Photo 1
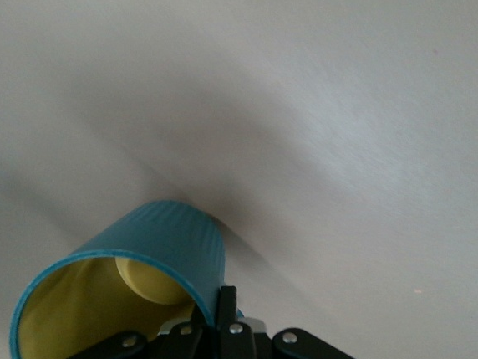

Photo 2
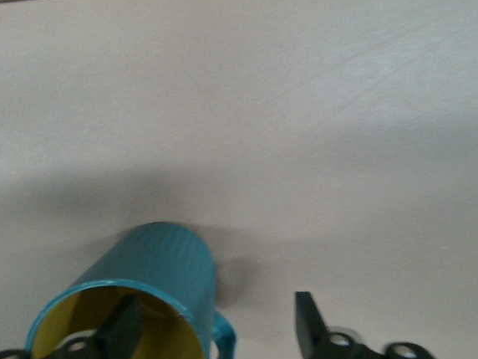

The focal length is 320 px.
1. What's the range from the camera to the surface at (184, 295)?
15 centimeters.
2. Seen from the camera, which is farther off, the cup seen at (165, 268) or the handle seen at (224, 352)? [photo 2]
The handle.
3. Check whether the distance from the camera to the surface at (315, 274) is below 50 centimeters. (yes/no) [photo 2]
Yes.
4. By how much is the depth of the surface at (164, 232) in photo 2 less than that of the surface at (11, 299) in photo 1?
4 centimeters.
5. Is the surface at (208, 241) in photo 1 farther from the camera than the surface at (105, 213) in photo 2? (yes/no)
No.
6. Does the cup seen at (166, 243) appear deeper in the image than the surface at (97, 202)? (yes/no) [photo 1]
No.
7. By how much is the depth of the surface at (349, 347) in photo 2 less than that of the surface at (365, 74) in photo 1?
9 centimeters.
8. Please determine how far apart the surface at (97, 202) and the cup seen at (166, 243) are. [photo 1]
10 centimeters.
